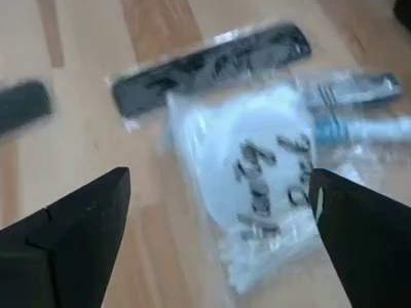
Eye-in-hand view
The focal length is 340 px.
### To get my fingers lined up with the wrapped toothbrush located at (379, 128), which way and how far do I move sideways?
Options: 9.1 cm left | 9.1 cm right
9.1 cm right

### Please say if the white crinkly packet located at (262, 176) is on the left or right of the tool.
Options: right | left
right

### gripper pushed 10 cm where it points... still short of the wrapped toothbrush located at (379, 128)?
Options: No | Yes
No

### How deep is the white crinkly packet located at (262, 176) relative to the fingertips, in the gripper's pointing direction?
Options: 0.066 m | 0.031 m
0.031 m

